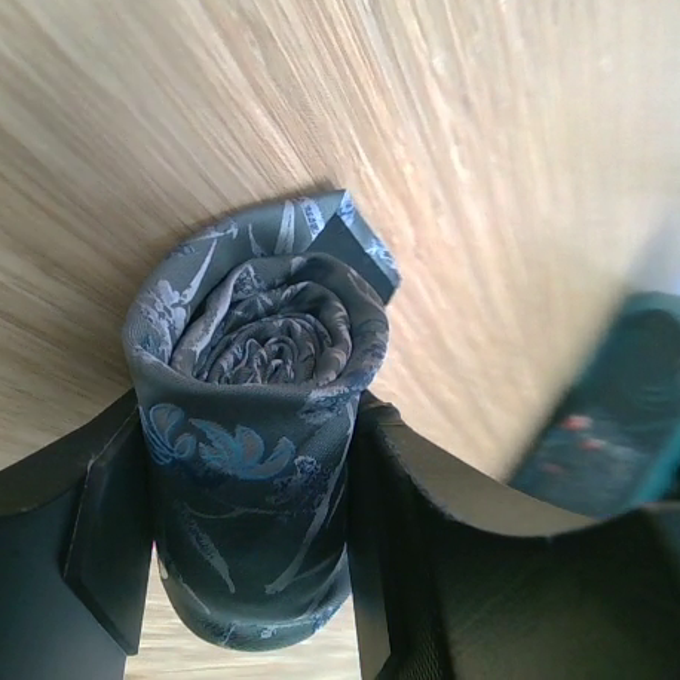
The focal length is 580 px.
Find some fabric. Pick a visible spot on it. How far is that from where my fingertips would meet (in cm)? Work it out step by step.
Where the fingertips would meet: pixel (249, 393), depth ≈ 14.9 cm
Fabric: pixel (256, 334), depth ≈ 13.1 cm
Forward = object depth - fingertip depth = 13.1 - 14.9 = -1.8 cm
Right of the fingertips ≈ 0.2 cm
Down from the fingertips ≈ -1.5 cm
Straight-line distance = sqrt(forward^2 + right^2 + down^2) = sqrt((-1.8)^2 + 0.2^2 + (-1.5)^2) = 2.4 cm
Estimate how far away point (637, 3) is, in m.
0.255
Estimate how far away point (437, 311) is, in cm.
24.8
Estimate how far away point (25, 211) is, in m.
0.109
